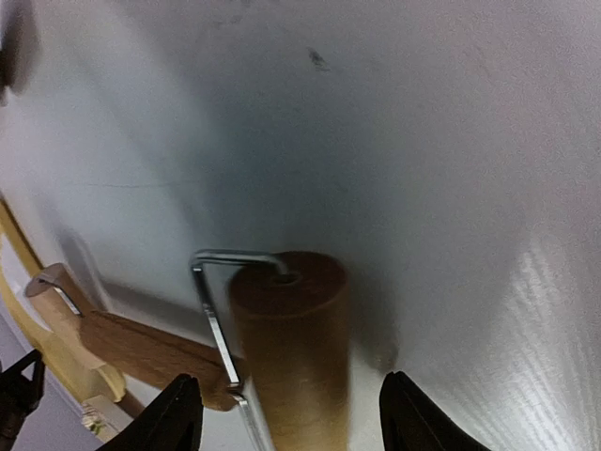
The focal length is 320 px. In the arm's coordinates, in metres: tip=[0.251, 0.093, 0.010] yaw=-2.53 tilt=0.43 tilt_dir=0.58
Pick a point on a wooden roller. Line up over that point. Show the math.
Wooden roller: pixel (291, 318)
Going straight down, the gripper lands at: (301, 388)
Error right in the picture: about 0.000 m
Error up in the picture: about 0.037 m
Picture right, in the arm's axes = (cos(yaw), sin(yaw)) = (cos(-2.53), sin(-2.53)) = (-0.819, -0.574)
Picture up, in the arm's axes = (-sin(yaw), cos(yaw)) = (0.574, -0.819)
Move = error right * picture right + error up * picture up = 0.000 * (-0.819, -0.574) + 0.037 * (0.574, -0.819) = (0.021, -0.030) m
Goal = tip + move = (0.251, 0.093) + (0.021, -0.030) = (0.272, 0.063) m
Distance to move = sqrt(0.021^2 + (-0.030)^2) = 0.037 m
Lined up before moving (within 0.02 m)? 0.037 >= 0.02, so no
